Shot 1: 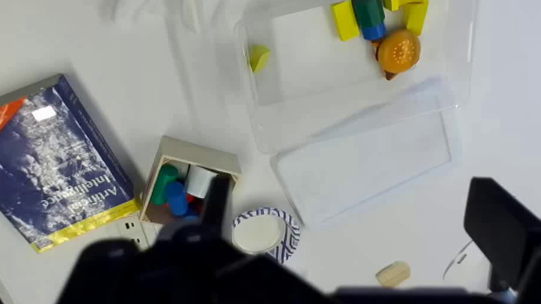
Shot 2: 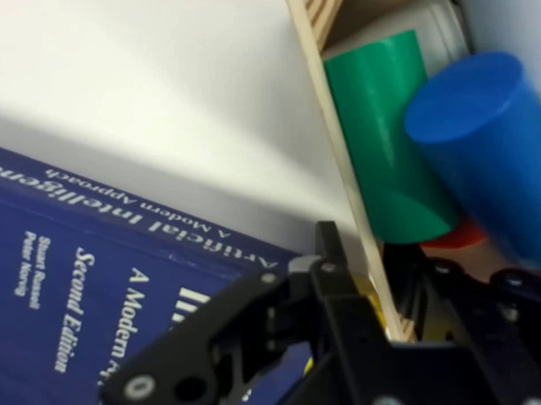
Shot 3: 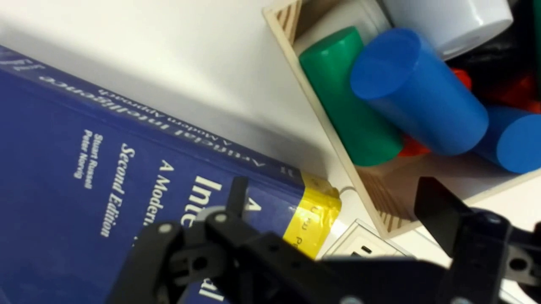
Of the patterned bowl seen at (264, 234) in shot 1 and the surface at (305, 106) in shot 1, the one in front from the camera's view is the surface at (305, 106) in shot 1.
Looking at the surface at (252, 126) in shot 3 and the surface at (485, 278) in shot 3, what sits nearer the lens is the surface at (485, 278) in shot 3.
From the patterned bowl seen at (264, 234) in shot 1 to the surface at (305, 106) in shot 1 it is 0.282 meters.
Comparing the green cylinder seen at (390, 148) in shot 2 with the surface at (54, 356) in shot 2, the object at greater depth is the surface at (54, 356) in shot 2.
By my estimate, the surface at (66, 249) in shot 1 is 0.775 meters from the camera.
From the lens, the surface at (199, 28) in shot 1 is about 0.617 meters away.
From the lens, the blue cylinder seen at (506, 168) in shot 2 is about 0.104 meters away.
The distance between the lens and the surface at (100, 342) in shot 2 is 0.179 meters.
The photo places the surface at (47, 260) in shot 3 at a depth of 0.194 meters.
